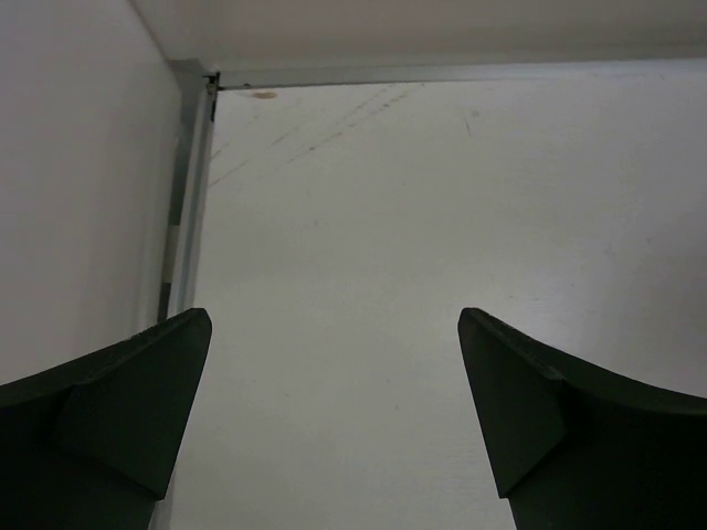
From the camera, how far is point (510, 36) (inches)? 18.3in.
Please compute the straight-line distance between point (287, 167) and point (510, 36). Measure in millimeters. 282mm.
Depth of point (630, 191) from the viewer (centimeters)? 43.9cm.
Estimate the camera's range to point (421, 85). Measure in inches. 19.4in.
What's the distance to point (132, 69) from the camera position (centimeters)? 43.8cm.
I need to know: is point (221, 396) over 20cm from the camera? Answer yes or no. Yes.
